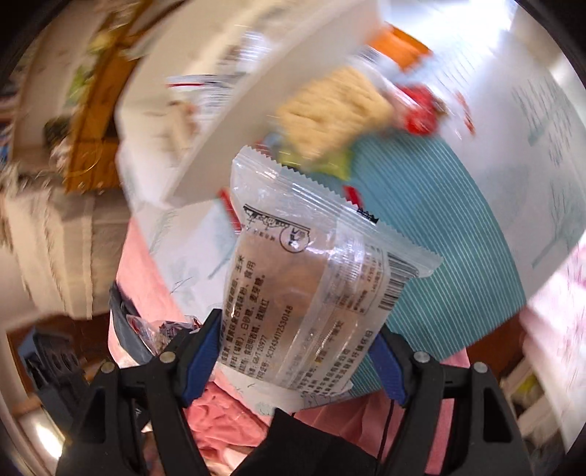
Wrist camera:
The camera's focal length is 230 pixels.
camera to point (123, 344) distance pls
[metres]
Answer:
Close to 0.785 metres.
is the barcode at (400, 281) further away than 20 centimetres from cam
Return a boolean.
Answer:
false
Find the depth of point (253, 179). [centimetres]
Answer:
Close to 9.9 centimetres.
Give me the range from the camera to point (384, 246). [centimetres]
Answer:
About 9.8 centimetres.
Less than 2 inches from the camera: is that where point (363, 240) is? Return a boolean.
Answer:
false
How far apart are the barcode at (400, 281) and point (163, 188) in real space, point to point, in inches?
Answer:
Approximately 10.1 inches.
